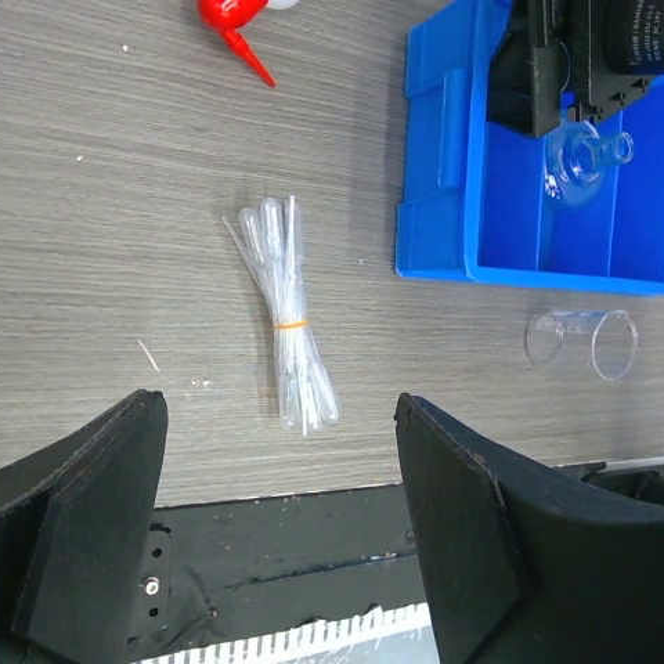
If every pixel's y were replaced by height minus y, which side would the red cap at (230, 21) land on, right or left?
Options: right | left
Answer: left
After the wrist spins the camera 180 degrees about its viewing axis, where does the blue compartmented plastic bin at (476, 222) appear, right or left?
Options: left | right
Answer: left
